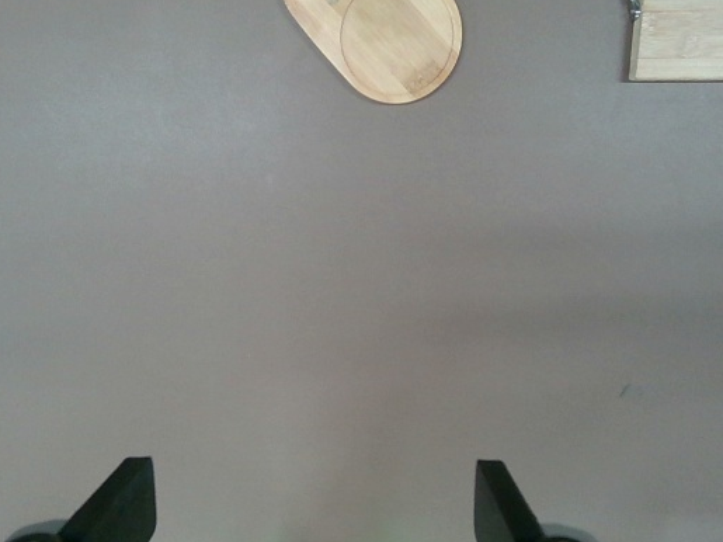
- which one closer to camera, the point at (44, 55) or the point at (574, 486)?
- The nearer one is the point at (44, 55).
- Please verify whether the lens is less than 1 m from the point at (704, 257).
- Yes
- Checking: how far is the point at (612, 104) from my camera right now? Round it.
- Around 0.60 m.
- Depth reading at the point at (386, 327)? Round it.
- I'd estimate 0.65 m.
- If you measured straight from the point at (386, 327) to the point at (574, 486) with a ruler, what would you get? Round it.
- Close to 0.32 m.
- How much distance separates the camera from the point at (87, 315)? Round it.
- Roughly 0.65 m.
